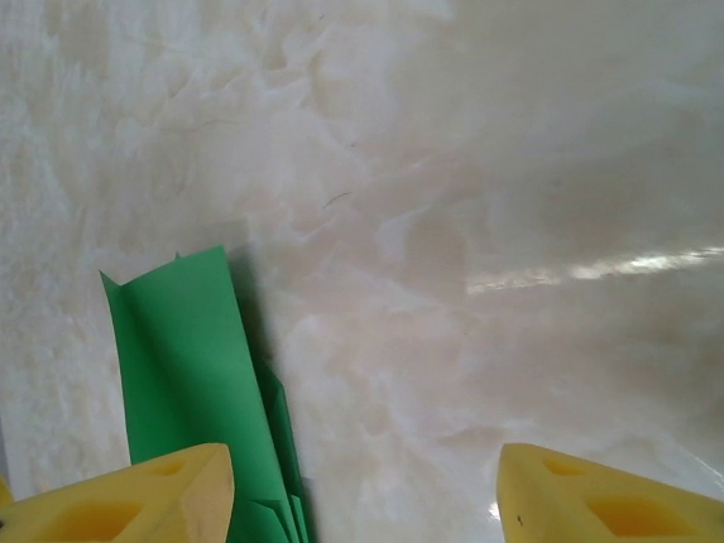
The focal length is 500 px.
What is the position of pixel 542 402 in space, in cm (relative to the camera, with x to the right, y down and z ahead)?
(4.6, 3.4, 12.7)

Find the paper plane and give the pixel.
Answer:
[192,376]

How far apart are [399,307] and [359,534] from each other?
0.087m

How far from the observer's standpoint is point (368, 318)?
0.542ft

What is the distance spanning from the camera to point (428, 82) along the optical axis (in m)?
0.142

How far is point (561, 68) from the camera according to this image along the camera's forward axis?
4.62 inches

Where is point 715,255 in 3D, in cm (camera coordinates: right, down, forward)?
(7.2, -0.3, 10.0)

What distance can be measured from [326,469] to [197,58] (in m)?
0.182

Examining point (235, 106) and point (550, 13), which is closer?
point (550, 13)

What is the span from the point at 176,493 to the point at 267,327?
13.3 cm

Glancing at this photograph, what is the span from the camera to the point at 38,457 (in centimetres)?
45.7

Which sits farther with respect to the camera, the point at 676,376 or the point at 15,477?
the point at 15,477

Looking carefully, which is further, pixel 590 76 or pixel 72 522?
pixel 590 76

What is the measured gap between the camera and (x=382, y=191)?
15.7cm

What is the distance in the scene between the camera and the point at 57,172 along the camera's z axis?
1.156 ft

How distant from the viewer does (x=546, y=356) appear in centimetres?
12.5

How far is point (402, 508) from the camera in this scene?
161 millimetres
